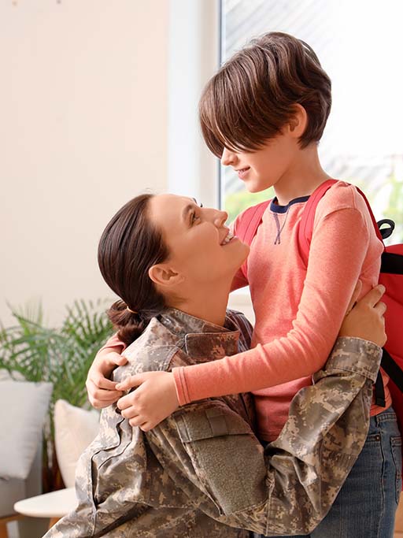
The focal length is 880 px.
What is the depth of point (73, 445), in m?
2.938
